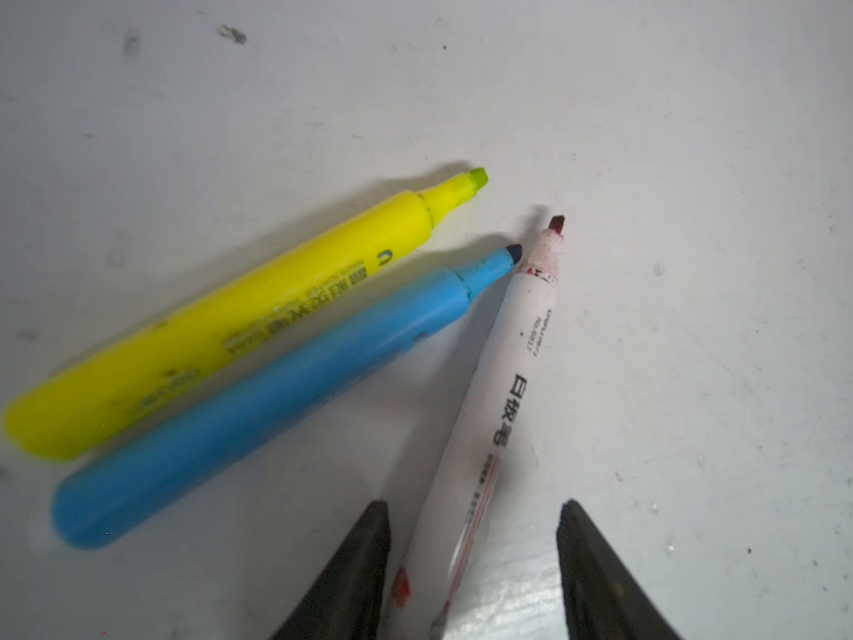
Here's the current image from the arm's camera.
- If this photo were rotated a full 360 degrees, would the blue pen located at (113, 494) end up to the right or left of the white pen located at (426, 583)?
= left
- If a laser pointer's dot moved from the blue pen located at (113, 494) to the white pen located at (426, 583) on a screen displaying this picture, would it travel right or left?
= right
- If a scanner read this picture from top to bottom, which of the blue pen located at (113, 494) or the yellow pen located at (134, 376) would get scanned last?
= the blue pen
